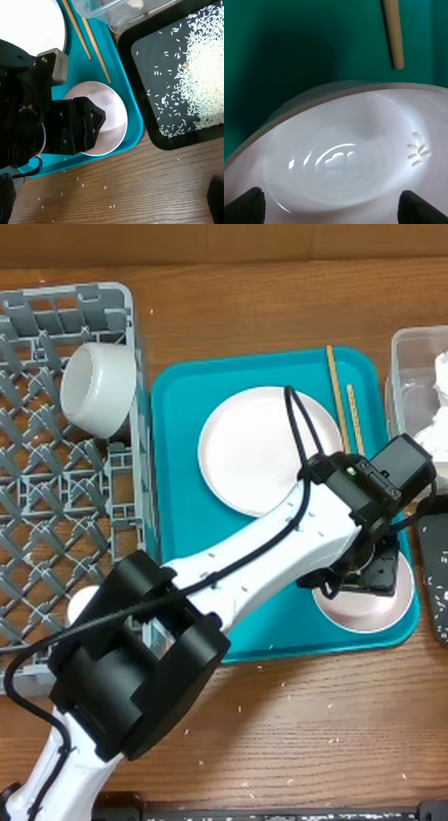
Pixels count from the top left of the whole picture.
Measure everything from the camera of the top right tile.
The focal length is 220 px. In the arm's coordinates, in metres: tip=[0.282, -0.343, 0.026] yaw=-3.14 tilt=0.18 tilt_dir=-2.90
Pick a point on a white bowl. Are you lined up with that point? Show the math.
White bowl: at (346, 157)
Spot straight below the gripper: (321, 158)
Gap right in the picture ≈ 0.014 m
Gap up in the picture ≈ -0.001 m
Picture right, in the arm's axes = (cos(yaw), sin(yaw)) = (cos(-3.14), sin(-3.14)) = (-1.000, -0.002)
Picture up, in the arm's axes = (-sin(yaw), cos(yaw)) = (0.002, -1.000)
Move = gap right * picture right + gap up * picture up = 0.014 * (-1.000, -0.002) + (-0.001) * (0.002, -1.000) = (-0.014, 0.001) m
Target = tip + move = (0.282, -0.343) + (-0.014, 0.001) = (0.268, -0.342) m
Length of the move = sqrt((-0.014)^2 + 0.001^2) = 0.014 m
Lined up (within 0.02 m)? 0.014 < 0.02, so yes
